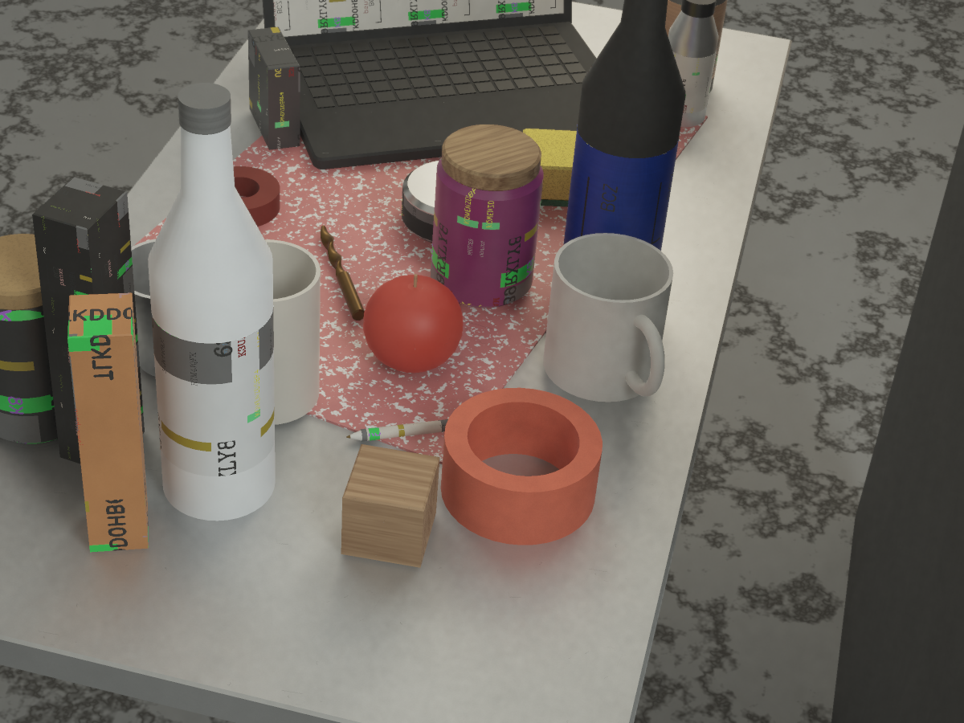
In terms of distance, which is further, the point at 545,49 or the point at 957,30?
the point at 957,30

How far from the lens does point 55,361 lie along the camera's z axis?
1.132 meters

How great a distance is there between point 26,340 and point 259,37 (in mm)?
468

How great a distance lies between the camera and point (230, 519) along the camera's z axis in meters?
1.151

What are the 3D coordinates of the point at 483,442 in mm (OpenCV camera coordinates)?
(1, 56, 1202)

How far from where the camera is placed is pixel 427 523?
112.7 centimetres

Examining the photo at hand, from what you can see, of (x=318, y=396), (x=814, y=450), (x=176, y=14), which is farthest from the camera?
(x=176, y=14)

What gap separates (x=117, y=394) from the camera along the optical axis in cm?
104.1

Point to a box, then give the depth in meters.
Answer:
(274,87), 1.473 meters

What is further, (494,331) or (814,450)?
(814,450)

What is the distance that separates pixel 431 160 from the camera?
1.516 m

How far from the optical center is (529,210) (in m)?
1.304

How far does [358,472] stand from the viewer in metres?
1.117

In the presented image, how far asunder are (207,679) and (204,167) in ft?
1.008

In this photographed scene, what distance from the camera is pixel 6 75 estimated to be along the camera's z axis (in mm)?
2802

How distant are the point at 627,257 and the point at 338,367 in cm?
23.1

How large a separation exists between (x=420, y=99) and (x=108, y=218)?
54.9 centimetres

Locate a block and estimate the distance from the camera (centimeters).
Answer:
(390, 505), 109.7 centimeters

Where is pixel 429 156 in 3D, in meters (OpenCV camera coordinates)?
(-0.046, -0.180, 1.514)
